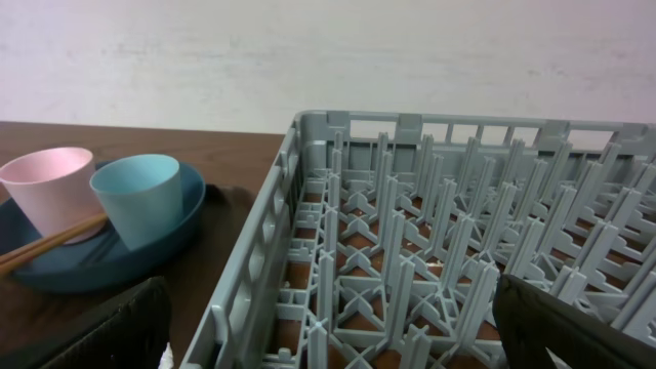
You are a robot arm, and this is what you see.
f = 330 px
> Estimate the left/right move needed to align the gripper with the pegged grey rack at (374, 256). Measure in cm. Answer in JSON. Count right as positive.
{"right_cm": 4.9}
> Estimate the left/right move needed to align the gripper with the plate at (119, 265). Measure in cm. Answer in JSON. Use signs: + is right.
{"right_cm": -17.6}
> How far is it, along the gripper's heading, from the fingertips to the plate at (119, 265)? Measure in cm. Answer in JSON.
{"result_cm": 15.4}
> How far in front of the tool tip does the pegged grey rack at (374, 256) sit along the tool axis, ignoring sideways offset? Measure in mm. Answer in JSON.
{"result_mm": 207}
